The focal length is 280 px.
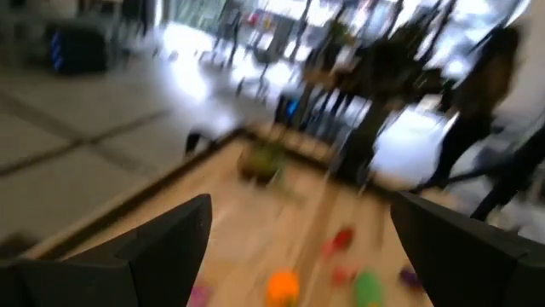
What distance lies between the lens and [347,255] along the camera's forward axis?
574 millimetres

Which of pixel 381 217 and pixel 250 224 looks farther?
pixel 381 217

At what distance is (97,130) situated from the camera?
2176 millimetres

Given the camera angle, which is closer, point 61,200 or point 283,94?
point 61,200

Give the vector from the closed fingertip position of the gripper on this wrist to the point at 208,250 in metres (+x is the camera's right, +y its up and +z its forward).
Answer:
(-0.131, -0.150, 0.387)

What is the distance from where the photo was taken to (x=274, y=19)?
3.770 meters

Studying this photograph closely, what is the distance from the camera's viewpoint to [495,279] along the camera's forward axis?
0.202ft

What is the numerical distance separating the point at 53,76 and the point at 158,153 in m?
1.703

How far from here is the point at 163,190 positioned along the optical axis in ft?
1.955

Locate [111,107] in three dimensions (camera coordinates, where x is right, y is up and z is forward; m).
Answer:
(-1.529, 0.462, 2.554)

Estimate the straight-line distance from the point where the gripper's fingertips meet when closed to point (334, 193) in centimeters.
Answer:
67.3

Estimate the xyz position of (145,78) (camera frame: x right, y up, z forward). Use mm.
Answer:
(-1591, 961, 3360)

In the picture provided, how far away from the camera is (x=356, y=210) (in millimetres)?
716

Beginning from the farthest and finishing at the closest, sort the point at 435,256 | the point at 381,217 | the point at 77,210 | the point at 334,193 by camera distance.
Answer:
the point at 77,210, the point at 334,193, the point at 381,217, the point at 435,256

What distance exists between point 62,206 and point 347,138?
1.573 m

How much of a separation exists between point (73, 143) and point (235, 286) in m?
2.077

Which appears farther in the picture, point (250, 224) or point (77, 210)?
point (77, 210)

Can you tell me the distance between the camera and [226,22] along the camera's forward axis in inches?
160.24

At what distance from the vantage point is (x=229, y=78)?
408.6 cm

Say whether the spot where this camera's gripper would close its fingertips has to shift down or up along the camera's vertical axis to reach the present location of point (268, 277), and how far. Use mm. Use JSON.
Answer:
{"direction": "down", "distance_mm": 192}

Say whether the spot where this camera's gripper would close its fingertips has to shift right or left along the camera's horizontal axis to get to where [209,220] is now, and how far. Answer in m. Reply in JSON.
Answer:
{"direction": "left", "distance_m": 0.035}

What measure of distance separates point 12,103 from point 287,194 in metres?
2.649

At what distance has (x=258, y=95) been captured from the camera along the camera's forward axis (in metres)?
3.827

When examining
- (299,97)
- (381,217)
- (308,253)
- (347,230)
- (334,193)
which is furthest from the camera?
(299,97)

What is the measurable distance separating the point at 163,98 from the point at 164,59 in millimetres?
1472

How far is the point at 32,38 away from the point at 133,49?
110.2cm

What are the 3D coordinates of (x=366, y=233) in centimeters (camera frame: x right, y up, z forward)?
(21.5, -18.0, 64.8)
